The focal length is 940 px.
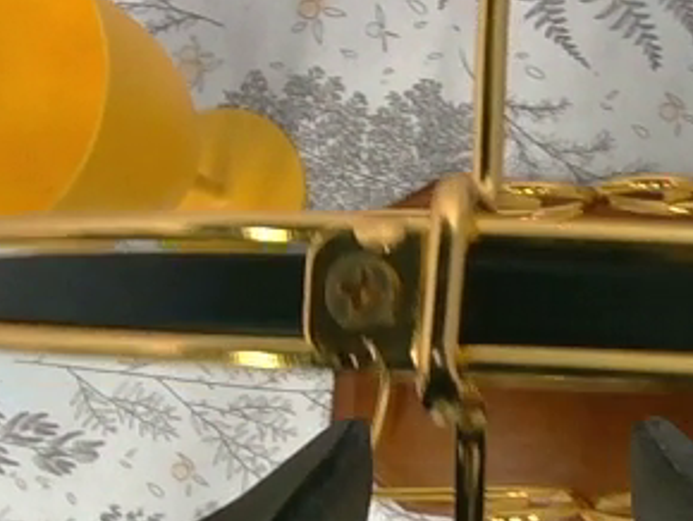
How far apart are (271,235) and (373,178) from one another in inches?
11.96

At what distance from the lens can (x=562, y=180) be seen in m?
0.384

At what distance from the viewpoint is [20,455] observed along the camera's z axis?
44.1cm

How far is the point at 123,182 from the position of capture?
278mm

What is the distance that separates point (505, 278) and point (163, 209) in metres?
0.229

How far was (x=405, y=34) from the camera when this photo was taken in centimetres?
41.1

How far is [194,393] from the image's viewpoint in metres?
0.421

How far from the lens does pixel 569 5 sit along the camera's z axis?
15.44 inches

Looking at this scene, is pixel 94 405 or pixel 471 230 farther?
pixel 94 405

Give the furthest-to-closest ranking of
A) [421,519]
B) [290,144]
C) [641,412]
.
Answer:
[290,144], [421,519], [641,412]

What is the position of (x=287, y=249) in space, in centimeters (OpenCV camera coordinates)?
(-0.6, -0.1, 10.5)

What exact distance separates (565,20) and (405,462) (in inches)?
7.73

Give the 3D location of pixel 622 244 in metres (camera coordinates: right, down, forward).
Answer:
(0.029, -0.002, 0.095)

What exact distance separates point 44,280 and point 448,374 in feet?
0.178

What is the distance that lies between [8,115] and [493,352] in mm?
246

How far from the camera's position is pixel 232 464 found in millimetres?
412

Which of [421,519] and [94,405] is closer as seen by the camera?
[421,519]

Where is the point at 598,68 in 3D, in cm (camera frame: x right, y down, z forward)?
(10.6, -8.1, 38.6)

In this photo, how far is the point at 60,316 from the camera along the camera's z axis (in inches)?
4.74

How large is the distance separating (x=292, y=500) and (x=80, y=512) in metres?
0.351

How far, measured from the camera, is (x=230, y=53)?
43.3 centimetres

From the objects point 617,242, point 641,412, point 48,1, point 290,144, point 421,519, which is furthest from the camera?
point 290,144

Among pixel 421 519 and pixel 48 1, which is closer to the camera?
pixel 48 1
